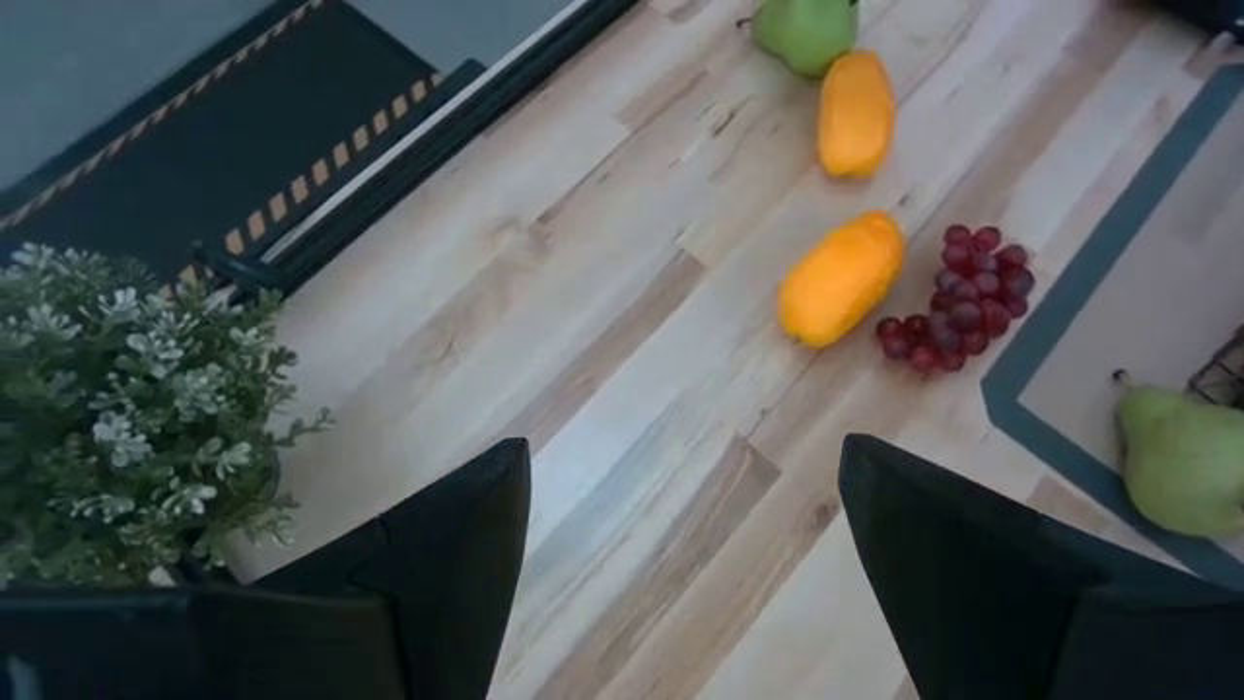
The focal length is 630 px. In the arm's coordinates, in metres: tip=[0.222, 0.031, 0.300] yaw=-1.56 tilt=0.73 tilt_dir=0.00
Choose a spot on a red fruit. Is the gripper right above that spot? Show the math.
Red fruit: pixel (986, 240)
Going straight down, the gripper lands at: (638, 569)
Gap right in the picture ≈ 0.243 m
Gap up in the picture ≈ 0.216 m
Picture right, in the arm's axes = (cos(yaw), sin(yaw)) = (cos(-1.56), sin(-1.56)) = (0.011, -1.000)
Picture up, in the arm's axes = (-sin(yaw), cos(yaw)) = (1.000, 0.011)
Move = gap right × picture right + gap up × picture up = 0.243 × (0.011, -1.000) + 0.216 × (1.000, 0.011) = (0.219, -0.241) m
Target = tip + move = (0.222, 0.031) + (0.219, -0.241) = (0.441, -0.210) m
Distance to move = √(0.219² + (-0.241)²) = 0.326 m
Lined up (within 0.02 m)? 0.326 ≥ 0.02, so no
